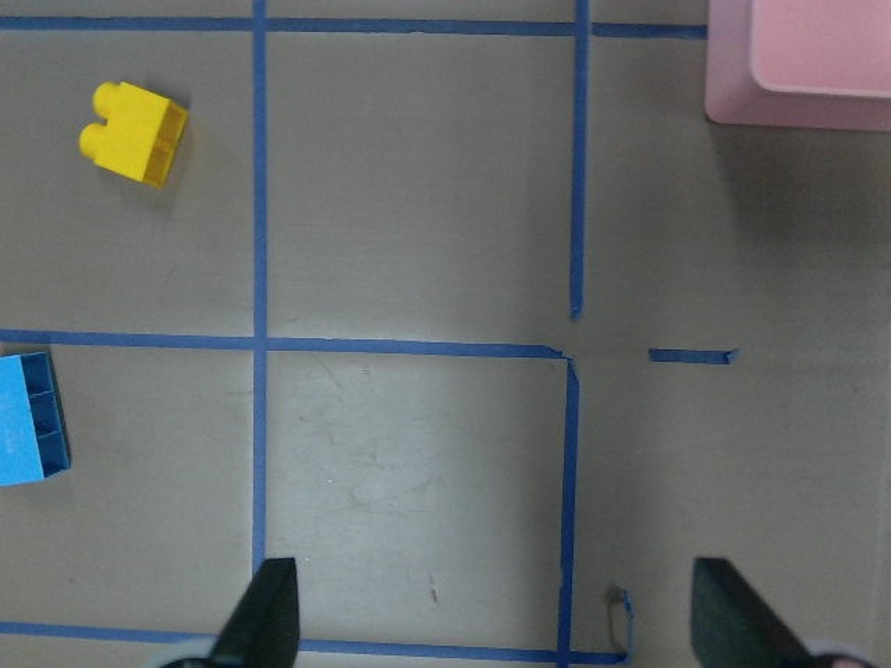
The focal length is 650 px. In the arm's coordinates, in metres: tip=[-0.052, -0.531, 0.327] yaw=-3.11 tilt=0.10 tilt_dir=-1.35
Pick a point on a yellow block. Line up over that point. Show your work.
Yellow block: pixel (134, 145)
Going straight down, the gripper lands at: (477, 404)
Error right in the image ≈ -0.241 m
Error up in the image ≈ 0.195 m
Image right, in the arm's axes = (cos(yaw), sin(yaw)) = (cos(-3.11), sin(-3.11)) = (-1.000, -0.032)
Image up, in the arm's axes = (-sin(yaw), cos(yaw)) = (0.032, -1.000)
Move = error right × image right + error up × image up = -0.241 × (-1.000, -0.032) + 0.195 × (0.032, -1.000) = (0.247, -0.187) m
Goal = tip + move = (-0.052, -0.531) + (0.247, -0.187) = (0.195, -0.718) m
Distance to move = √(0.247² + (-0.187)²) = 0.310 m
Lined up before moving (within 0.02 m)? 0.310 ≥ 0.02, so no
